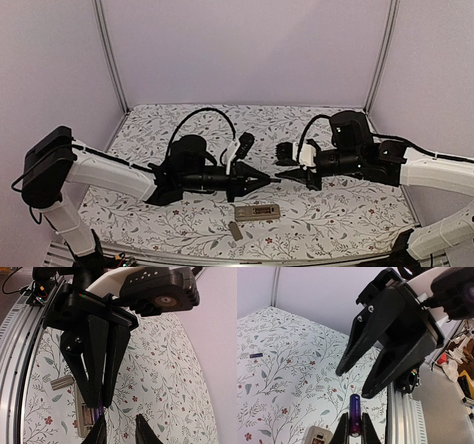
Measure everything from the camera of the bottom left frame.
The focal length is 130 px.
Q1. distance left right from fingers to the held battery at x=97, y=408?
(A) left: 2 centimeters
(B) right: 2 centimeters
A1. (A)

